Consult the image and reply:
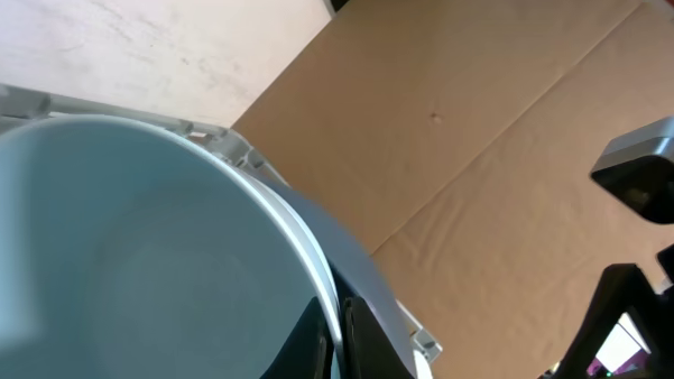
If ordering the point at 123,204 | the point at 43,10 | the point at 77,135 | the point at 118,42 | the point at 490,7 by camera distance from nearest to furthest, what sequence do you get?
the point at 77,135
the point at 123,204
the point at 43,10
the point at 118,42
the point at 490,7

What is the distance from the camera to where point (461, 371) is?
2.513ft

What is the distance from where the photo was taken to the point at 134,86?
1.569 feet

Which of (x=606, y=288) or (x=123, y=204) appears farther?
(x=606, y=288)

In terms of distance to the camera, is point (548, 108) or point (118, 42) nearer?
point (118, 42)

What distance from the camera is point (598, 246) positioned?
0.686 meters

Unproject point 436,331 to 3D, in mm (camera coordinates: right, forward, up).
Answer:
(211, 768, -300)

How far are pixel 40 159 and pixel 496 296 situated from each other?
788mm

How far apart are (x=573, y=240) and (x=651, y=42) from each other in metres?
0.378

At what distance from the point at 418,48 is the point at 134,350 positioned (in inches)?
27.86

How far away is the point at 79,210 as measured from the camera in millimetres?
116

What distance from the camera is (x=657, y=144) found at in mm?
148

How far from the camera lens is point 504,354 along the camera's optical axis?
0.745 metres

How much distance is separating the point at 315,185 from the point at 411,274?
0.274 meters

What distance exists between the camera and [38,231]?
0.371ft

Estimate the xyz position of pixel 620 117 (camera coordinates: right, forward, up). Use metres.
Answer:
(0.519, 0.653, 0.132)

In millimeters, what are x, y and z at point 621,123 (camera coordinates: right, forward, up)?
(521, 653, 120)

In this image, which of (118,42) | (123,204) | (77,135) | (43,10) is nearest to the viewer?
(77,135)

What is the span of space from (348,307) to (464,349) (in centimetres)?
78.9

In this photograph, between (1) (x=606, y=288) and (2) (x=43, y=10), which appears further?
(2) (x=43, y=10)

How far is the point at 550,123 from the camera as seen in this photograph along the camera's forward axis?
0.679m

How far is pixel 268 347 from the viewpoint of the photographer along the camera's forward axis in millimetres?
127

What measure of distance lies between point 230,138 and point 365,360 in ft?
1.763
